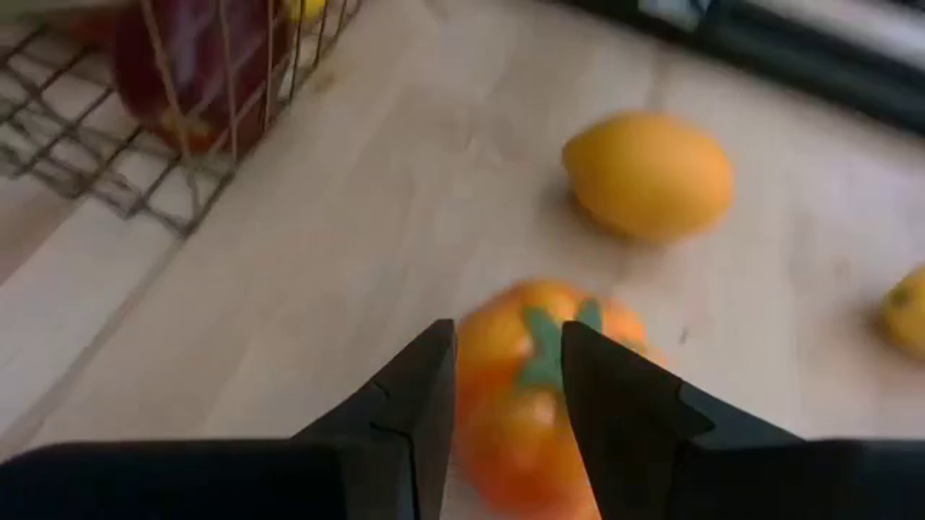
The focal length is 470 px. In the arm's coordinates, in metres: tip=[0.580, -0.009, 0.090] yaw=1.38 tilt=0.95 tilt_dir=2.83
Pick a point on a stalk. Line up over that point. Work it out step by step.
Stalk: at (545, 347)
Where the gripper would land: (484, 385)
Offset right in the image ≈ 0.018 m
Offset up in the image ≈ 0.011 m
Image right, in the arm's axes = (cos(yaw), sin(yaw)) = (cos(1.38), sin(1.38)) = (0.190, 0.982)
Image up, in the arm's axes = (-sin(yaw), cos(yaw)) = (-0.982, 0.190)
Move = offset right × image right + offset up × image up = 0.018 × (0.190, 0.982) + 0.011 × (-0.982, 0.190) = (-0.007, 0.020) m
New position = tip + move = (0.580, -0.009) + (-0.007, 0.020) = (0.573, 0.011) m
Length of the move = √((-0.007)² + 0.020²) = 0.021 m
Already lined up (within 0.02 m)? 0.021 ≥ 0.02, so no
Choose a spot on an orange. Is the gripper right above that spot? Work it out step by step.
Orange: at (646, 172)
Where the gripper would land: (484, 385)
Offset right in the image ≈ 0.076 m
Offset up in the image ≈ 0.101 m
Image right, in the arm's axes = (cos(yaw), sin(yaw)) = (cos(1.38), sin(1.38)) = (0.190, 0.982)
Image up, in the arm's axes = (-sin(yaw), cos(yaw)) = (-0.982, 0.190)
Move = offset right × image right + offset up × image up = 0.076 × (0.190, 0.982) + 0.101 × (-0.982, 0.190) = (-0.085, 0.094) m
New position = tip + move = (0.580, -0.009) + (-0.085, 0.094) = (0.495, 0.085) m
Length of the move = √((-0.085)² + 0.094²) = 0.127 m
Lined up (within 0.02 m)? 0.127 ≥ 0.02, so no
